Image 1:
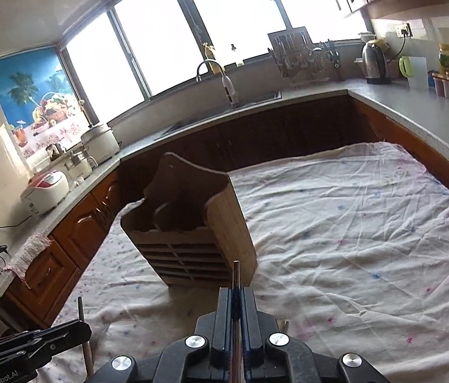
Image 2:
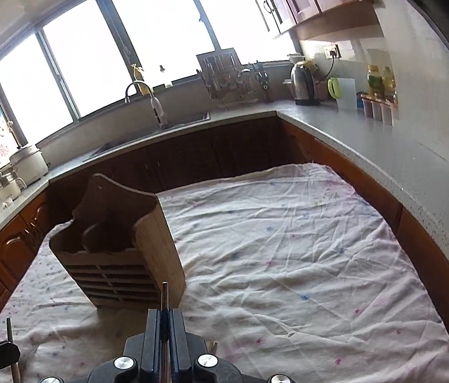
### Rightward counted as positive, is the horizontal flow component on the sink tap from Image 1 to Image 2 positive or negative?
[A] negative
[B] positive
[A]

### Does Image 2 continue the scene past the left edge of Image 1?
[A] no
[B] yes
[A]

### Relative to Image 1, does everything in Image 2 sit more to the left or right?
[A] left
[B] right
[A]

